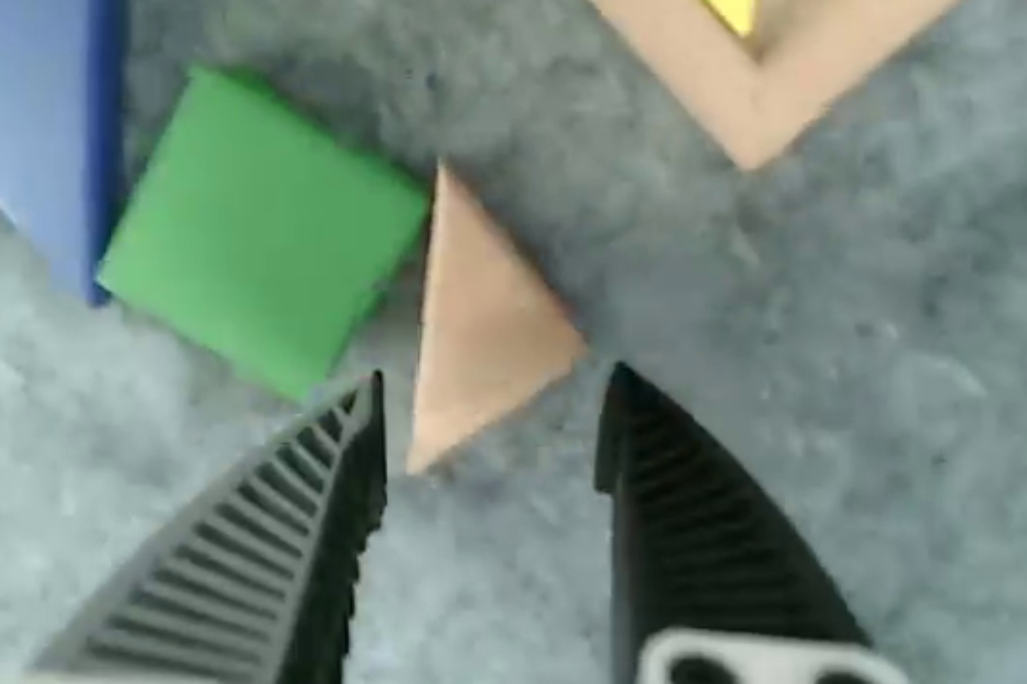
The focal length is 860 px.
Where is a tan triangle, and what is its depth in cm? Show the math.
Position in the image: (479, 320)
Edges: (422, 318), (580, 334)
Size in pixels = √((580 − 422)² + (334 − 318)²) = 159 px
True size ≈ 2.3 cm
Depth = focal length × true size ÷ size in pixels = 860 × 2.3 ÷ 159 = 12.4 cm
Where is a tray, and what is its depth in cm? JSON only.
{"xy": [824, 43], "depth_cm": 11.0}
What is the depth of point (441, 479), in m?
0.14
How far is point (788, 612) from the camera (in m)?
0.08
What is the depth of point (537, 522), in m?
0.14
